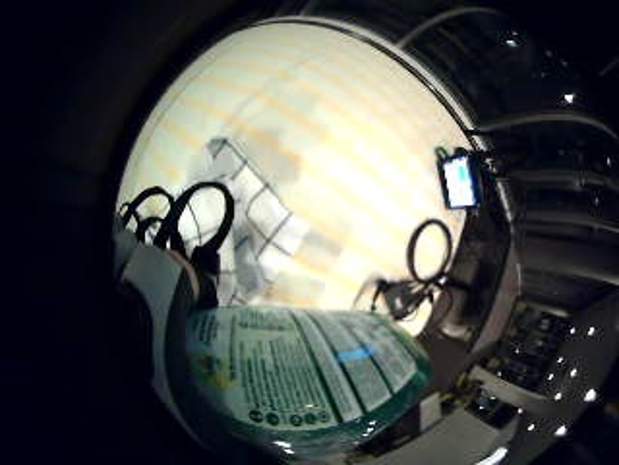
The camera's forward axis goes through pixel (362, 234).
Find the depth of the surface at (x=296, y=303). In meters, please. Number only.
0.220
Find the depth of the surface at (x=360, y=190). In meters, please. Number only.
0.248
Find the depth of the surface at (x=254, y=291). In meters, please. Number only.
0.188
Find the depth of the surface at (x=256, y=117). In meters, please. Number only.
0.158
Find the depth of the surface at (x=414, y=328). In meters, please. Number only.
0.363
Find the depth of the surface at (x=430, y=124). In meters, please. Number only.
0.306
